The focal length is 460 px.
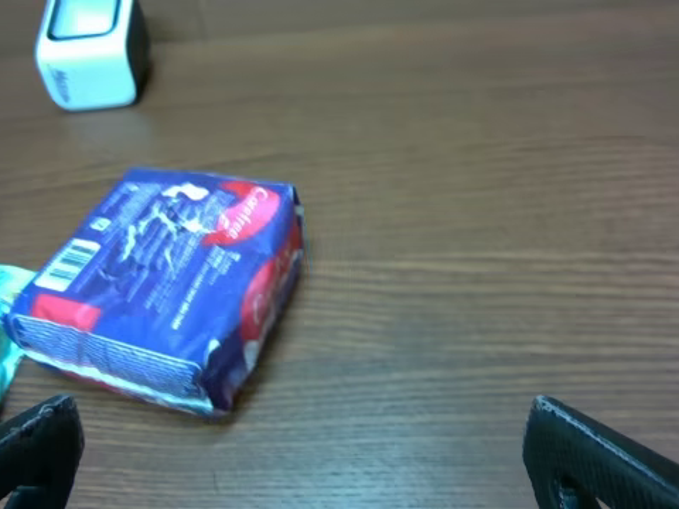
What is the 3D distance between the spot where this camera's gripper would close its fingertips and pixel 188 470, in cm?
15.0

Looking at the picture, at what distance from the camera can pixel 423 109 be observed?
416 millimetres

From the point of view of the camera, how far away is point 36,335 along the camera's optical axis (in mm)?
212

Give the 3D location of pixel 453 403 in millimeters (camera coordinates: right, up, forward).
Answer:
(55, -74, 231)

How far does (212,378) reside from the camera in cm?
20.1

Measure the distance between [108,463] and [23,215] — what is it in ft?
0.757

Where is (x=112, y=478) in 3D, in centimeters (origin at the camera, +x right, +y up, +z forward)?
(-10.9, -10.7, 21.0)

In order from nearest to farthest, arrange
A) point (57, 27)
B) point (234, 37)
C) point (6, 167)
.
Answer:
point (6, 167), point (57, 27), point (234, 37)

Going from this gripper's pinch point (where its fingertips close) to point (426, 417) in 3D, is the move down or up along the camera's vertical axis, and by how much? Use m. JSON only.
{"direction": "down", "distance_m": 0.045}

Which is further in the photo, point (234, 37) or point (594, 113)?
point (234, 37)

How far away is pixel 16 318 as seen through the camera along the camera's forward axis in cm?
20.9

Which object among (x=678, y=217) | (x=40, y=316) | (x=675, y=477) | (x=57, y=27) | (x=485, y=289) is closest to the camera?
(x=675, y=477)

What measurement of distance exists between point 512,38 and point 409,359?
1.344ft

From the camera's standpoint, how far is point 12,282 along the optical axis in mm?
251

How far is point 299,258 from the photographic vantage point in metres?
0.278

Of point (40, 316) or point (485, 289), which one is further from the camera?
point (485, 289)

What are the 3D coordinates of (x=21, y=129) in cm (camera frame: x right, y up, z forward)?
(-32.1, 12.7, 43.4)

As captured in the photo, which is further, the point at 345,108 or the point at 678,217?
the point at 345,108

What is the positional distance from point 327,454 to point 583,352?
0.467 ft

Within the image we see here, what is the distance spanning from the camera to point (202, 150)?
1.282 feet

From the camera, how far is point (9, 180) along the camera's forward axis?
376mm

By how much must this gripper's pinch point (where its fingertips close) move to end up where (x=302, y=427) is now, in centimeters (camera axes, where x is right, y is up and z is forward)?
(-1.0, -5.1, 13.1)

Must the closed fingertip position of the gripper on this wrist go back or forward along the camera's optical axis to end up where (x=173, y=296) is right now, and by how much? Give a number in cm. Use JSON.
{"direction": "forward", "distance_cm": 11.5}

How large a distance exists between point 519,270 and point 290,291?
139 mm

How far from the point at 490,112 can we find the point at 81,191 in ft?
1.155

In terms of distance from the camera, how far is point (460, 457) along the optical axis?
21.4 cm

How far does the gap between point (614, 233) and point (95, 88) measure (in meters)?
0.461
